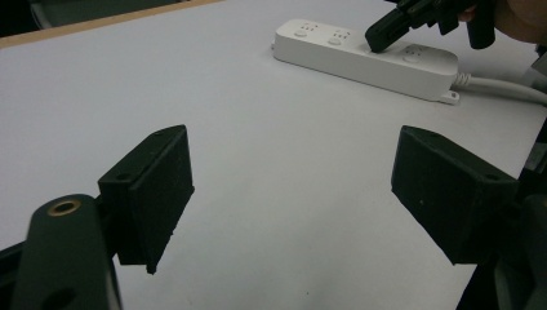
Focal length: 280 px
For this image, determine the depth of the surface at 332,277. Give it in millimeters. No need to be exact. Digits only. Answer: 156
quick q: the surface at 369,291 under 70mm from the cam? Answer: Nope
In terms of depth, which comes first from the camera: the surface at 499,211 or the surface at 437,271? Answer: surface at 499,211
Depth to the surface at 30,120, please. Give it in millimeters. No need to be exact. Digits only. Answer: 253
